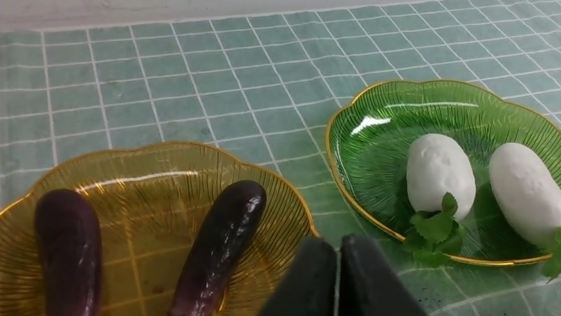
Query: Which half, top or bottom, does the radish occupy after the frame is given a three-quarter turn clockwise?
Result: top
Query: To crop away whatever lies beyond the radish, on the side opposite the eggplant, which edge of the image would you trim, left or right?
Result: right
